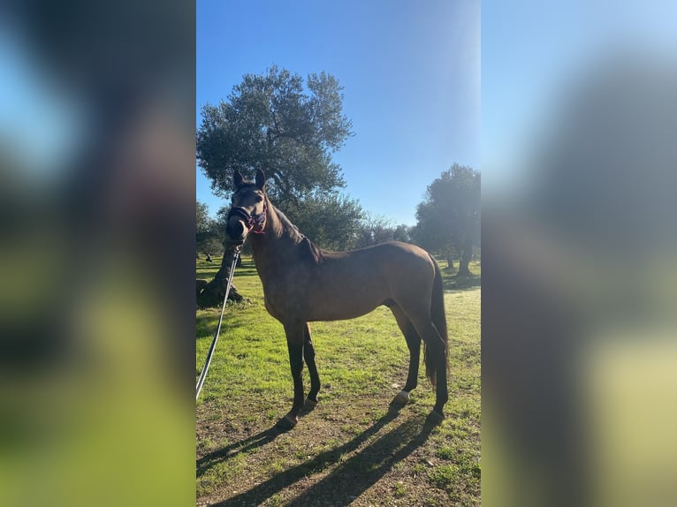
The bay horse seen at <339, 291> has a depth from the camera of 3.050 m.
